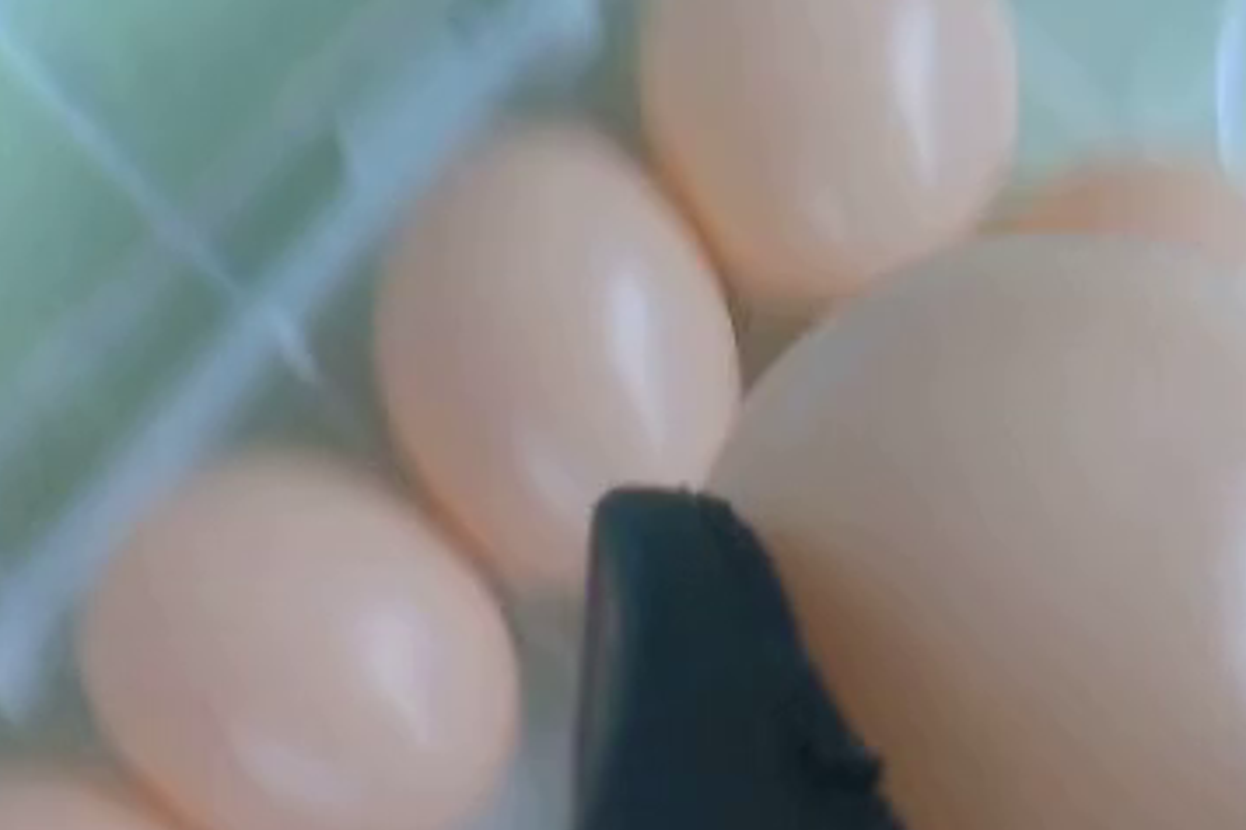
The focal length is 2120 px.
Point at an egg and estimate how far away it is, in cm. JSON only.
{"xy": [292, 649], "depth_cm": 24.0}
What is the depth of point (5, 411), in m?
0.292
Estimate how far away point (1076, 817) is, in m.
0.102
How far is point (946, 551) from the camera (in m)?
0.107
